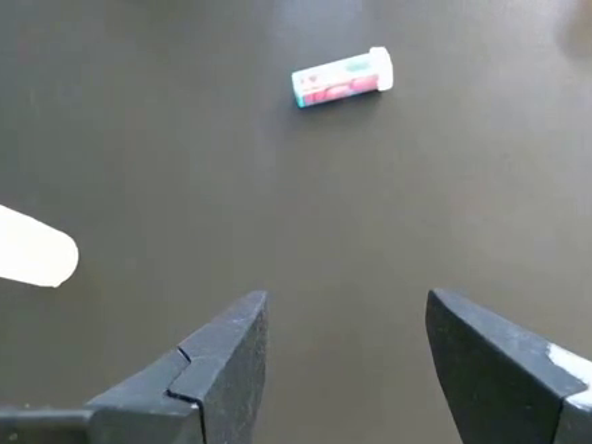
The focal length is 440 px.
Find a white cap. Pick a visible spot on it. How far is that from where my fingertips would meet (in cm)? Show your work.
Where the fingertips would meet: at (358, 314), depth ≈ 10.9 cm
White cap: at (380, 54), depth ≈ 27.9 cm
Ahead = object depth - fingertip depth = 27.9 - 10.9 = 17.0 cm
Right of the fingertips ≈ 3.1 cm
Down from the fingertips ≈ -13.7 cm
Total distance = √(ahead² + right² + down²) = √(17.0² + 3.1² + (-13.7)²) = 22.1 cm
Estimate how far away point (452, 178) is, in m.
0.284
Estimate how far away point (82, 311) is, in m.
0.255
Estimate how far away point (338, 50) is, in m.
0.304
